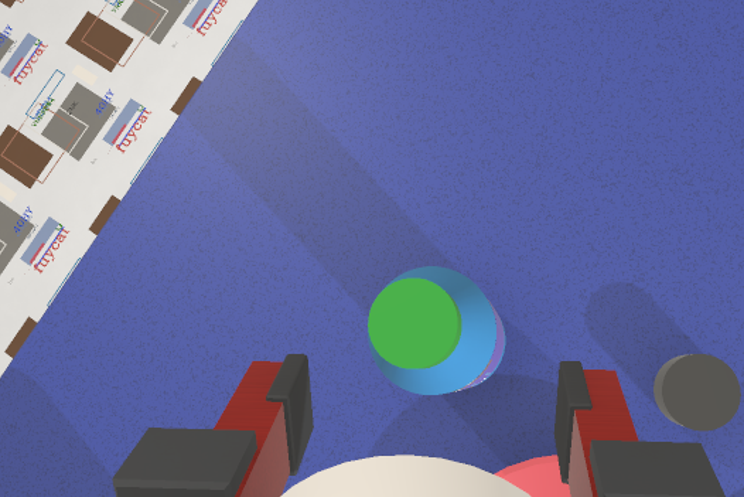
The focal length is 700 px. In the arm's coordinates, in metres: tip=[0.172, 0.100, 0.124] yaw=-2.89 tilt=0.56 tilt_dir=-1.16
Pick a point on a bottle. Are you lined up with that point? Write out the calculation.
Bottle: at (433, 330)
Where the gripper would land: (482, 383)
Offset right in the image ≈ -0.007 m
Offset up in the image ≈ 0.019 m
Image right, in the arm's axes = (cos(yaw), sin(yaw)) = (cos(-2.89), sin(-2.89)) = (-0.969, -0.249)
Image up, in the arm's axes = (-sin(yaw), cos(yaw)) = (0.249, -0.969)
Move = offset right × image right + offset up × image up = -0.007 × (-0.969, -0.249) + 0.019 × (0.249, -0.969) = (0.012, -0.017) m
New position = tip + move = (0.172, 0.100) + (0.012, -0.017) = (0.184, 0.083) m
Distance to move = √(0.012² + (-0.017)²) = 0.021 m
Lined up (within 0.02 m)? 0.021 ≥ 0.02, so no
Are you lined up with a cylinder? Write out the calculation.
Cylinder: at (698, 391)
Where the gripper would land: (482, 383)
Offset right in the image ≈ 0.099 m
Offset up in the image ≈ 0.000 m
Image right, in the arm's axes = (cos(yaw), sin(yaw)) = (cos(-2.89), sin(-2.89)) = (-0.969, -0.249)
Image up, in the arm's axes = (-sin(yaw), cos(yaw)) = (0.249, -0.969)
Move = offset right × image right + offset up × image up = 0.099 × (-0.969, -0.249) + 0.000 × (0.249, -0.969) = (-0.096, -0.025) m
New position = tip + move = (0.172, 0.100) + (-0.096, -0.025) = (0.076, 0.075) m
Distance to move = √((-0.096)² + (-0.025)²) = 0.099 m
Lined up (within 0.02 m)? 0.099 ≥ 0.02, so no
